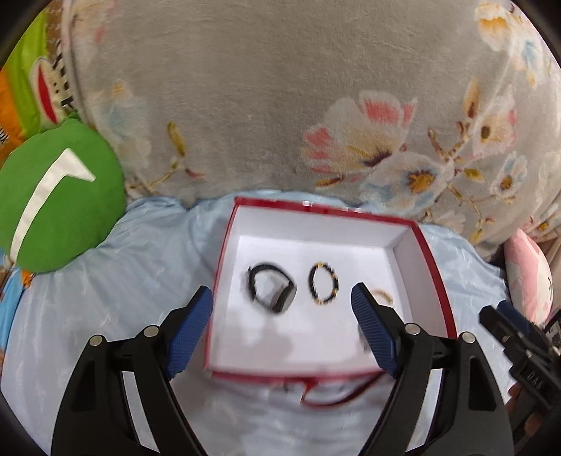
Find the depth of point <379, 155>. 34.3 cm.
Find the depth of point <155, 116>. 28.1 cm.
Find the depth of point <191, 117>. 29.1 cm.
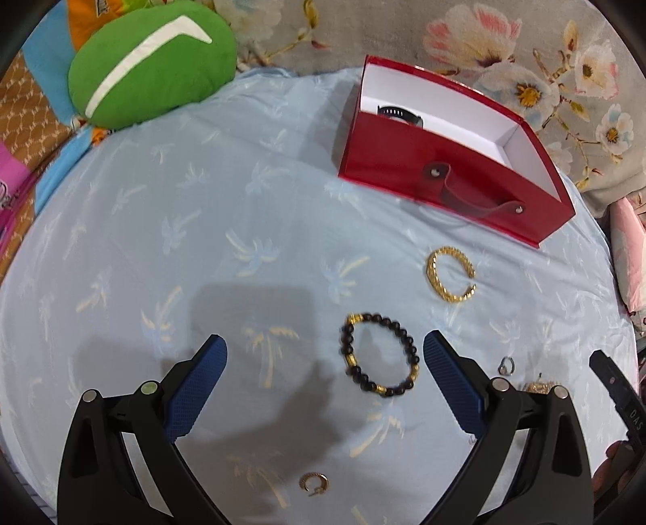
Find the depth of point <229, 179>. 24.5 cm.
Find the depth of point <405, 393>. 16.0 cm.
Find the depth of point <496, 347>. 18.7 cm.
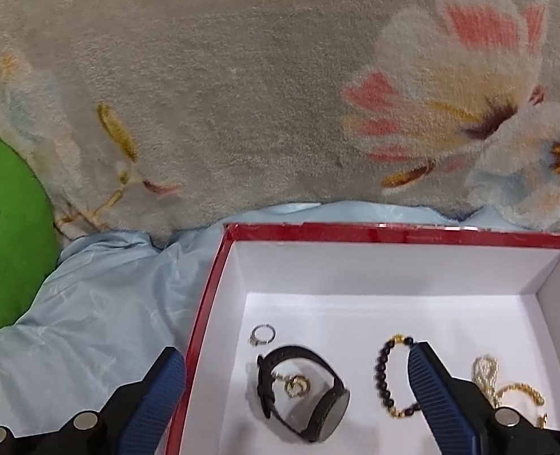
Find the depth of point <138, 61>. 25.8 cm.
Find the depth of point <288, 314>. 31.8 cm.
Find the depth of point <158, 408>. 8.8 cm.
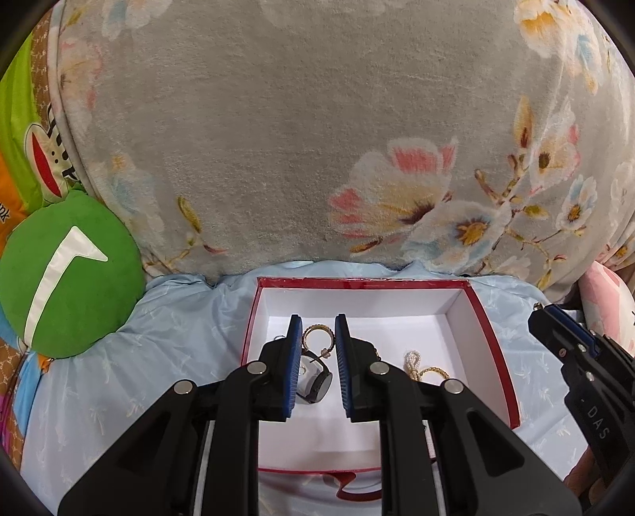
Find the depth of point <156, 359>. 30.0 cm.
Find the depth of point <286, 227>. 37.5 cm.
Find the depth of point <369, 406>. 6.4 cm.
